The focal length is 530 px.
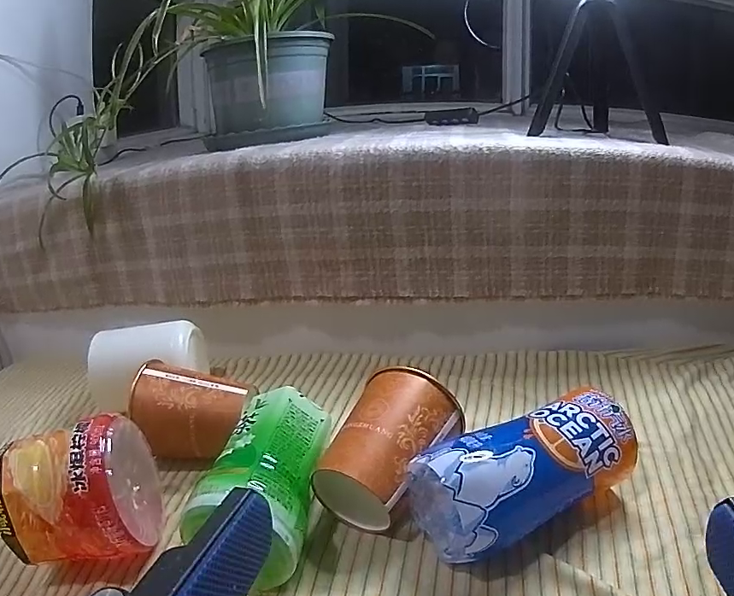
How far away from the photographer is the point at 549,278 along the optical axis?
1.390ft

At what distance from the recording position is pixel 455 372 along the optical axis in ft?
1.46

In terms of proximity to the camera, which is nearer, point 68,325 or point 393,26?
point 68,325

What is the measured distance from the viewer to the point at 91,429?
0.26 meters

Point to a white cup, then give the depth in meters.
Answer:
(147, 348), 0.409 meters

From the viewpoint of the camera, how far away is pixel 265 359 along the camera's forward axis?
1.627 feet

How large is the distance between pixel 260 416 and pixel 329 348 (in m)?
0.18

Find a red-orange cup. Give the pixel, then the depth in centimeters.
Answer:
(75, 487), 24.1 centimeters

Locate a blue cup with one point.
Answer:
(528, 473)

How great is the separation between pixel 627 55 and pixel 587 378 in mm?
306

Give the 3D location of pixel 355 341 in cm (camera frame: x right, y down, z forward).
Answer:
(-1.1, 4.0, 48.5)

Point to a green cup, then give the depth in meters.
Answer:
(262,473), 0.261 meters

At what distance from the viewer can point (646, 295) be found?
1.352 ft

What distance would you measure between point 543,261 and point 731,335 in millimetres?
209

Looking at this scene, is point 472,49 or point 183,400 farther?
point 472,49

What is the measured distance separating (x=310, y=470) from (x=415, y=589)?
90mm

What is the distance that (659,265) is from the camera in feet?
1.31

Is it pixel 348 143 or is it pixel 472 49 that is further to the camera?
pixel 472 49

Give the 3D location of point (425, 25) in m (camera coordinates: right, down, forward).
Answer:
(0.104, -0.629, 1.090)

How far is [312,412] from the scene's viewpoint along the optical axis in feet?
1.07

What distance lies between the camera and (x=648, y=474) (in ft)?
0.96
